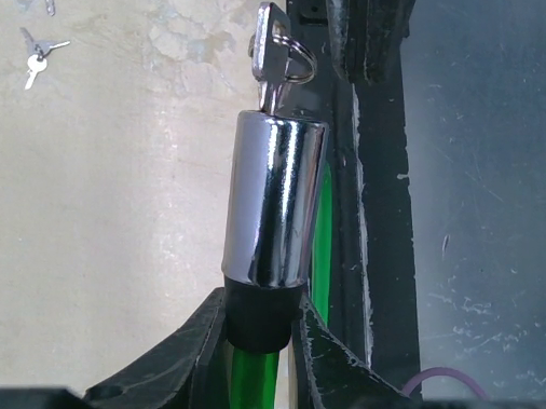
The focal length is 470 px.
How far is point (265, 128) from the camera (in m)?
0.103
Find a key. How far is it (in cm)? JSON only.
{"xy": [37, 64], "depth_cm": 42.3}
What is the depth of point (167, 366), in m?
0.085
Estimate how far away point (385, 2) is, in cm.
9.4
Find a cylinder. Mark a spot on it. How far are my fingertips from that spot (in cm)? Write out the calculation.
Where the fingertips would meet: pixel (262, 301), depth ≈ 14.8 cm
Cylinder: pixel (278, 150), depth ≈ 10.3 cm
Ahead = object depth − fingertip depth = 10.3 − 14.8 = -4.5 cm
Right of the fingertips ≈ 0.6 cm
Down from the fingertips ≈ -4.1 cm
Distance = √(ahead² + right² + down²) = √((-4.5)² + 0.6² + (-4.1)²) = 6.1 cm
